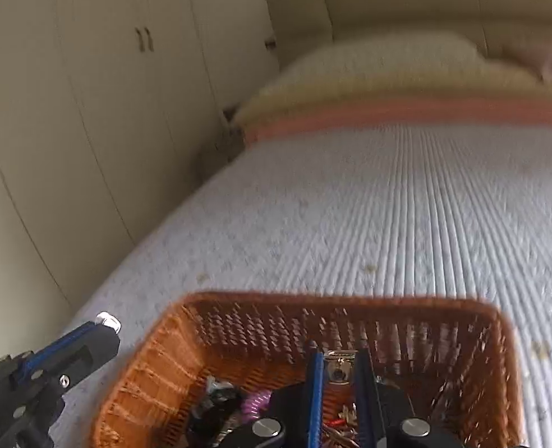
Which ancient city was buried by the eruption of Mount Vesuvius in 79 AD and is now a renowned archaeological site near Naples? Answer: The city of Pompeii
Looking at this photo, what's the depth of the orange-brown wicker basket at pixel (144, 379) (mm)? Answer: About 259 mm.
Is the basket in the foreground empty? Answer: No, the basket contains several small items.
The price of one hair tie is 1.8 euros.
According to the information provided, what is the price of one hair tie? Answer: The price of one hair tie is 1.8 euros.
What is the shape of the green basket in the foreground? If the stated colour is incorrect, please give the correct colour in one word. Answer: Orange
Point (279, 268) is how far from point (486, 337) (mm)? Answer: 280 mm or so.
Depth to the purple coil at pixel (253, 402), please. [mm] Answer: Maybe 196 mm.
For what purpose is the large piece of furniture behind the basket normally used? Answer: It is a bed, which is normally used for sleeping or resting.
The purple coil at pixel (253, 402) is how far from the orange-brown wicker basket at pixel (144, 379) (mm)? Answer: It comes to 119 mm.
